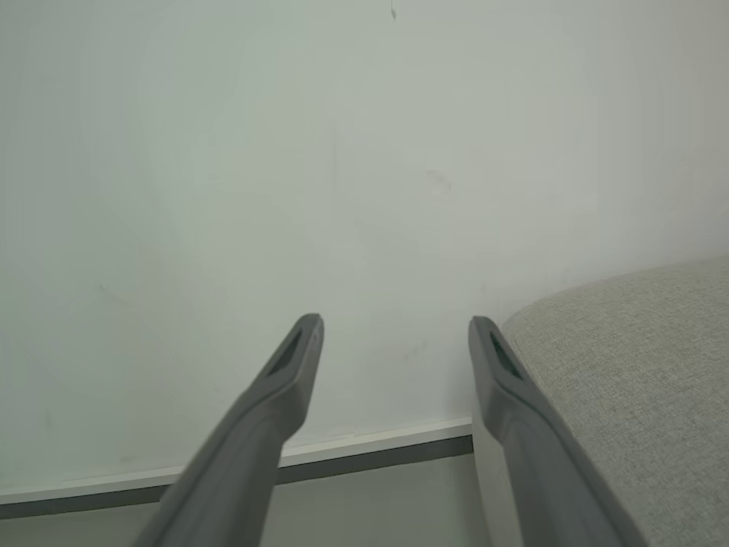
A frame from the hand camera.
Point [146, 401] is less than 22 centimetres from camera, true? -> Nope
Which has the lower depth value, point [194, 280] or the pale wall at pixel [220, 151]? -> The pale wall at pixel [220, 151]
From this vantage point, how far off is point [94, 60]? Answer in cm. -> 36.0 centimetres
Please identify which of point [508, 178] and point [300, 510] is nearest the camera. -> Point [508, 178]
